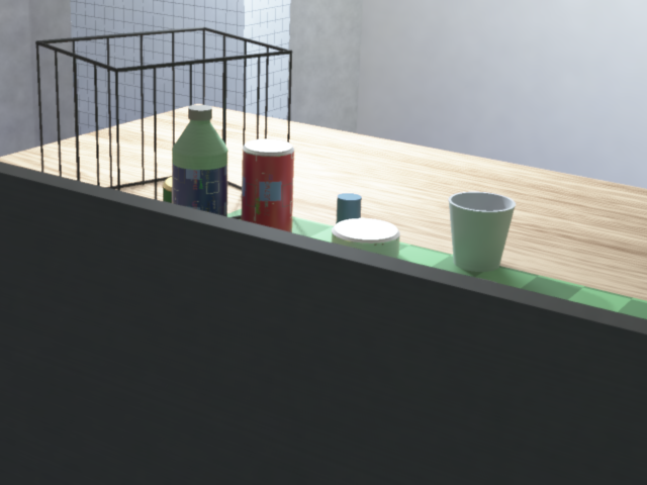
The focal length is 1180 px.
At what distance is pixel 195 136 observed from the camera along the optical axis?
143.4 centimetres

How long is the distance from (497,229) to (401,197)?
0.320 metres

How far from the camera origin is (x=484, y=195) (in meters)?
1.465

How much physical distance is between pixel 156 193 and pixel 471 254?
40.1 cm

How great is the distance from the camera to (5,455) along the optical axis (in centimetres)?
93.0

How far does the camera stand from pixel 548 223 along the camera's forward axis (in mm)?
1618

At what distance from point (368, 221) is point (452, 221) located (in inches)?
4.52

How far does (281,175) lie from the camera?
1464mm

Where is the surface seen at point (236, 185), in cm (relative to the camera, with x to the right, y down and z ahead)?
(-12.7, -8.3, 171.5)

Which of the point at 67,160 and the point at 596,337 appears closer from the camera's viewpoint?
the point at 596,337

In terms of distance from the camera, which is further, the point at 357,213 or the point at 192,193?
the point at 357,213

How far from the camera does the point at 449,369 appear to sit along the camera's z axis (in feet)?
2.248

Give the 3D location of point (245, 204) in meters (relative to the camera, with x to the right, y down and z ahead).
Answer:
(-0.099, -0.048, 1.485)

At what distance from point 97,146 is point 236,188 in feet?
0.966

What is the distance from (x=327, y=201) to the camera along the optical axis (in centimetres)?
167.6

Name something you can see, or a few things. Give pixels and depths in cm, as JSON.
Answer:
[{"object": "can", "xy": [268, 183], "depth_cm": 146.1}, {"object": "cup", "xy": [479, 228], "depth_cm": 140.2}, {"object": "bottle", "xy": [200, 165], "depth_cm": 143.3}]

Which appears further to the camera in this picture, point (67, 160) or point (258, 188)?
point (67, 160)

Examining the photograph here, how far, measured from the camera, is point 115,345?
830mm
